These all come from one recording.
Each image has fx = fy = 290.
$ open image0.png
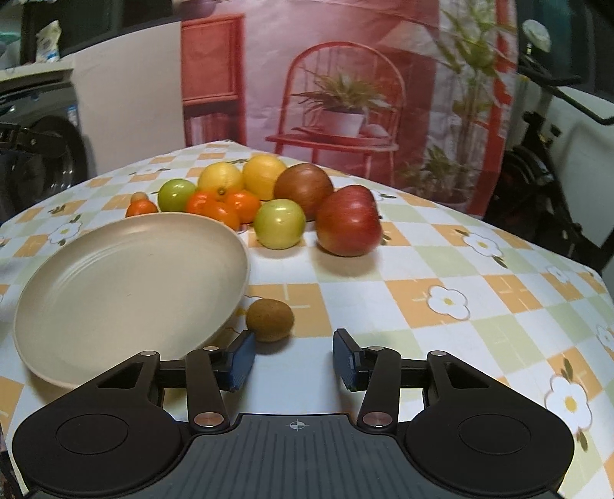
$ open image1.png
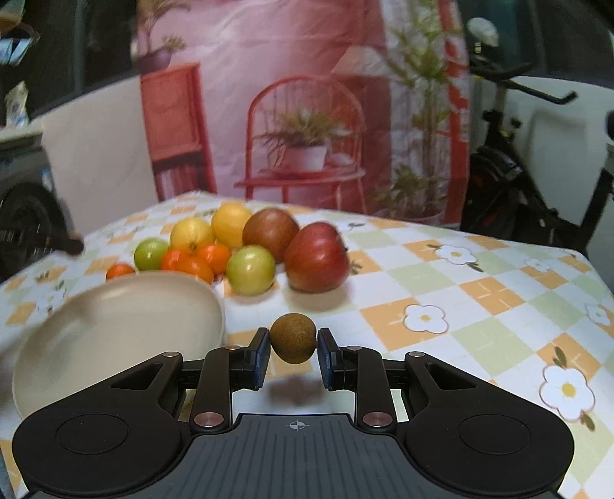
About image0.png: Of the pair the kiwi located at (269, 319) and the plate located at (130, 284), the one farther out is the plate.
